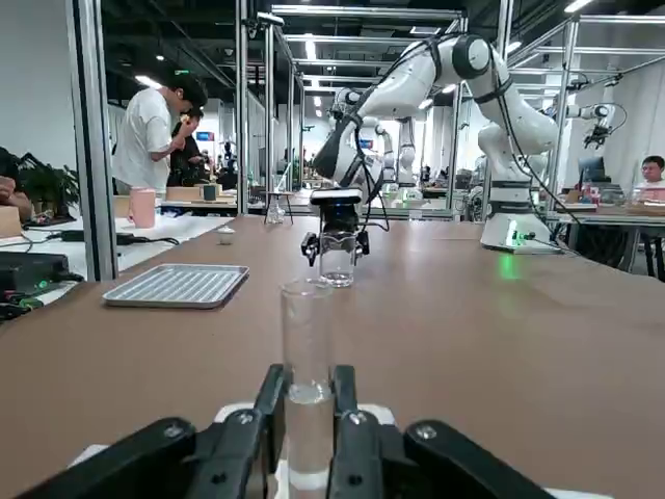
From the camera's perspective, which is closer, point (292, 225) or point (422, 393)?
point (422, 393)

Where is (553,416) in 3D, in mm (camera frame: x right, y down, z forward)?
(205, 151, 374)

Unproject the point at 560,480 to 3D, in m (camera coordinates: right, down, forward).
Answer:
(0.167, 0.166, 0.294)

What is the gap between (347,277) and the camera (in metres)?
0.791

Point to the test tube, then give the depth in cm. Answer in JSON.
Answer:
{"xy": [309, 342], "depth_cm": 14.2}

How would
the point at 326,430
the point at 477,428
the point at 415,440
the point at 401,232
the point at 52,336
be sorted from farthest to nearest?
the point at 401,232 → the point at 52,336 → the point at 477,428 → the point at 326,430 → the point at 415,440

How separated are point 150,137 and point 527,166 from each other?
2.058 metres

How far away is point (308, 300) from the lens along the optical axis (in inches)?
5.45

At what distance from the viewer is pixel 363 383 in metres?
0.426

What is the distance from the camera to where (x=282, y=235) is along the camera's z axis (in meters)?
1.381

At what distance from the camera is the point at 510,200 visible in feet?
3.987

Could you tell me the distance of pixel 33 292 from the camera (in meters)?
0.694

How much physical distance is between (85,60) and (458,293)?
2.515 ft

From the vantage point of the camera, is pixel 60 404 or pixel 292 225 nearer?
pixel 60 404

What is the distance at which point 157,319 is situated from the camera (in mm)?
587

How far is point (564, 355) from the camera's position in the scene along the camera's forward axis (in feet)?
1.661

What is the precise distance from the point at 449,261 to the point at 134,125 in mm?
2119

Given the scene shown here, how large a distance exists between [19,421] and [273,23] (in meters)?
1.785
